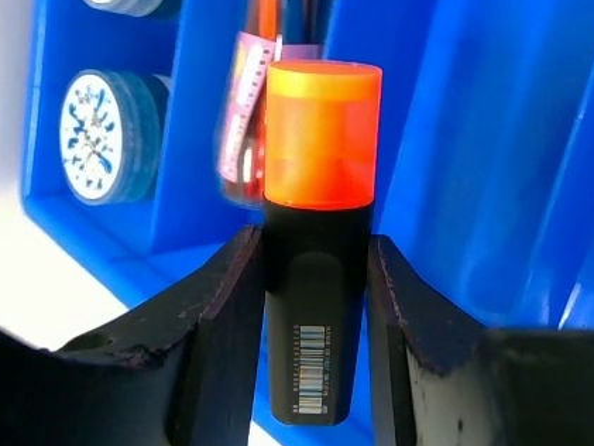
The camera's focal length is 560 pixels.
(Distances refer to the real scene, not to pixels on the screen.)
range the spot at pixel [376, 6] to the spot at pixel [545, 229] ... 9 cm
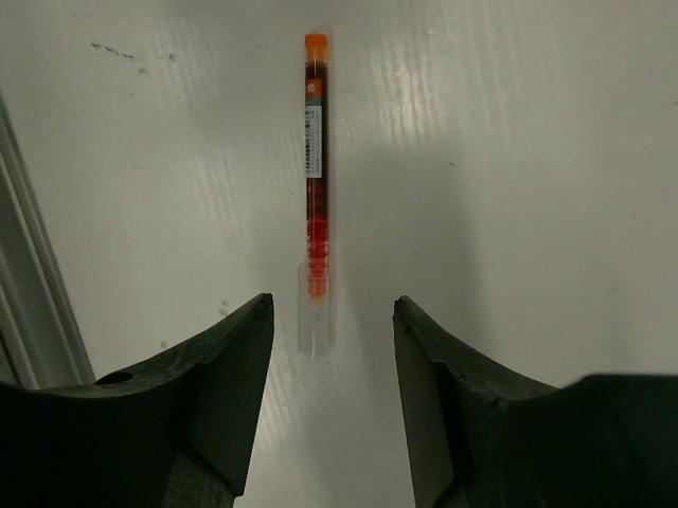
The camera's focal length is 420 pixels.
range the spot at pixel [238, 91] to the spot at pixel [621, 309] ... 19 cm
